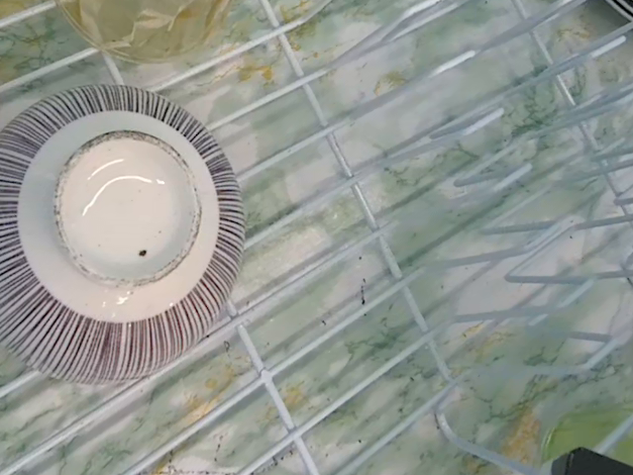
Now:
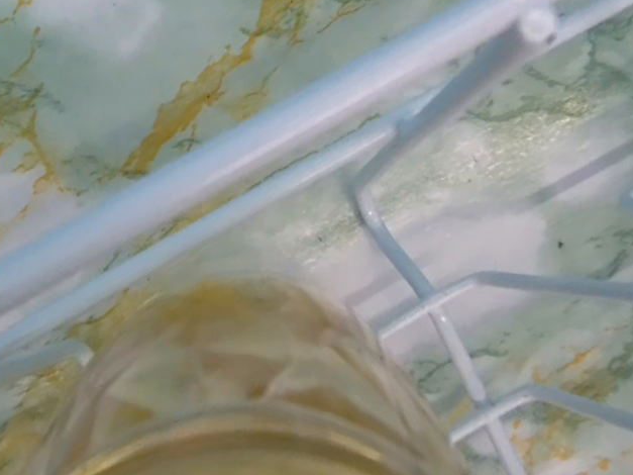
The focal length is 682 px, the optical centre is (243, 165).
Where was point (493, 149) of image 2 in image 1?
out of view
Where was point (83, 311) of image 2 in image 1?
out of view
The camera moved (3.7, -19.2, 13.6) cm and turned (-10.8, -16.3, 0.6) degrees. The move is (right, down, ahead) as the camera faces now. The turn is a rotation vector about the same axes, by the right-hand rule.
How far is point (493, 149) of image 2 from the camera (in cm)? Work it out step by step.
In image 1: out of view, so can't triangulate
Depth ≈ 18.3 cm
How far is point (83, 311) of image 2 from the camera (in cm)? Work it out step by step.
In image 1: out of view, so can't triangulate
Depth ≈ 17.6 cm
